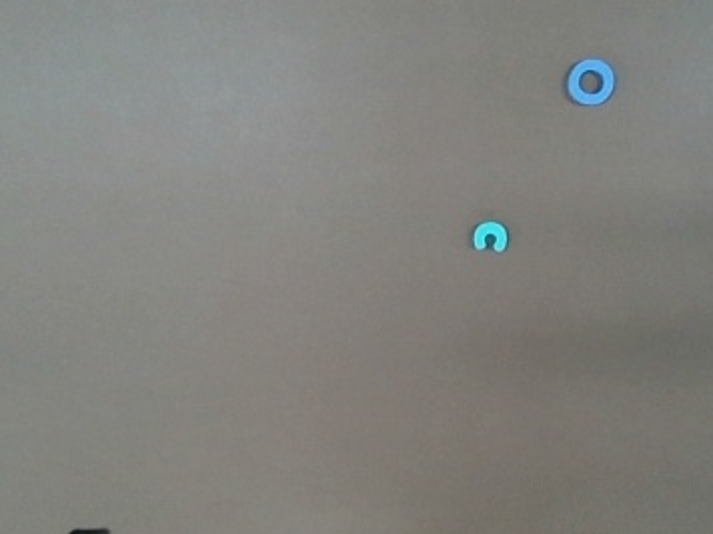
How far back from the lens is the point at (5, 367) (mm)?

about 641 millimetres

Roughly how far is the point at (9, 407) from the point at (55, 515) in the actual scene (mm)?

about 100 millimetres

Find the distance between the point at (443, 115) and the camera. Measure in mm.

about 580 millimetres

